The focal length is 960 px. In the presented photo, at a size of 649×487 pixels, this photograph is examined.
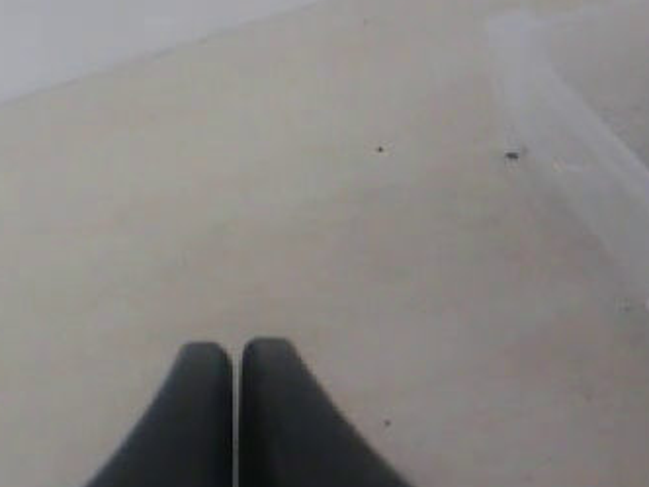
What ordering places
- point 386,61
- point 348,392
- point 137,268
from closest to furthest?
point 348,392 → point 137,268 → point 386,61

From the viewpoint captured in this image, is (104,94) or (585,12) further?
(104,94)

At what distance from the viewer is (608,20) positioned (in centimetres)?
42.5

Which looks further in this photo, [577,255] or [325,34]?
[325,34]

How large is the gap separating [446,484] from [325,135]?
0.236m

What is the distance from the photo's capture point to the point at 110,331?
0.427 meters

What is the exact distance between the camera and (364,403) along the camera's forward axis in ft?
1.192

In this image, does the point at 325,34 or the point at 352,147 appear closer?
the point at 352,147

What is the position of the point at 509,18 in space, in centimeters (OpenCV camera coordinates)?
(10.8, -13.3, 57.5)

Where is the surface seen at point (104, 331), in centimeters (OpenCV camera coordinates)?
(-9.9, 4.0, 42.8)

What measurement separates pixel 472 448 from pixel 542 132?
15.9 centimetres

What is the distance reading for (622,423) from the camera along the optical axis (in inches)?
13.17

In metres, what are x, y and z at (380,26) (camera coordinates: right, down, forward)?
(0.035, -0.137, 0.607)

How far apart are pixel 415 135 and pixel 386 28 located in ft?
0.435

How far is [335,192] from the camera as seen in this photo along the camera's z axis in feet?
1.555

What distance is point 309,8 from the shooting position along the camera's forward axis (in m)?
0.651

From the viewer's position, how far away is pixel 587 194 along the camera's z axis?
41.0 cm

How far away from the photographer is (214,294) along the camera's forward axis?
432 millimetres

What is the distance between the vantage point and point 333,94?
55.1 centimetres

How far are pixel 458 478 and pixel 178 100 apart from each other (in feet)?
1.099

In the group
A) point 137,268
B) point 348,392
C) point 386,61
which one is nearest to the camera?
point 348,392

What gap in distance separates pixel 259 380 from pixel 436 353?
27.7cm

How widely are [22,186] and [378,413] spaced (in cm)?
28.9
